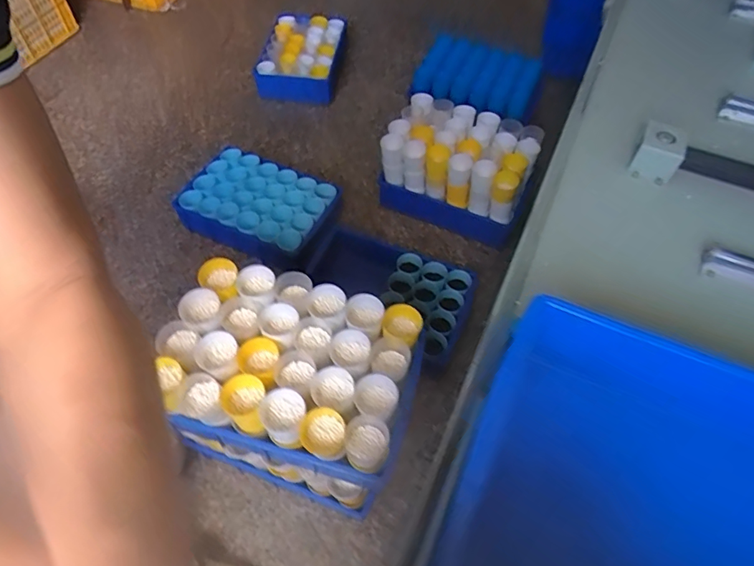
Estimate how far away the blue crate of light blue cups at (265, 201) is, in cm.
137.5
